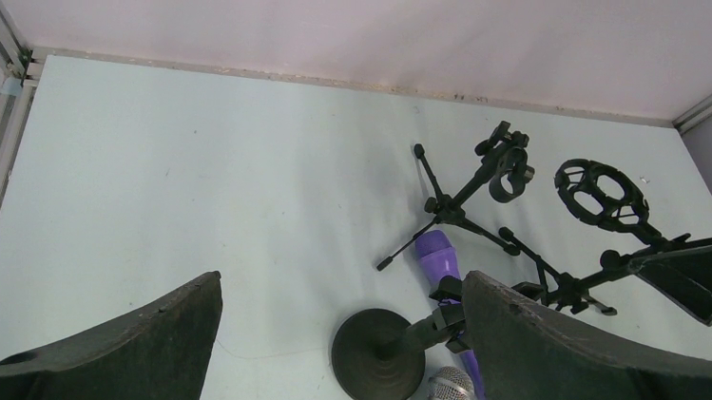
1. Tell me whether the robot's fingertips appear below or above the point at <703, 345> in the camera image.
The robot's fingertips appear above the point at <703, 345> in the camera image.
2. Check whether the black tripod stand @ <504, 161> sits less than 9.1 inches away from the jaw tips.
no
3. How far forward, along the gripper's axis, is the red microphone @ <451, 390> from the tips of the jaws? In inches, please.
Still 2.6 inches.
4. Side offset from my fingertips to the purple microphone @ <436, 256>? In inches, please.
Roughly 4.5 inches right.
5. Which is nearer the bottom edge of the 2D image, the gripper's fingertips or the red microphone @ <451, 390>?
The red microphone @ <451, 390> is nearer the bottom of the 2D image than the gripper's fingertips.
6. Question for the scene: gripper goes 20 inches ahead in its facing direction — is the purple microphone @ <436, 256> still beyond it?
no
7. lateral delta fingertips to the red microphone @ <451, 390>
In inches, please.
4.4 inches right.
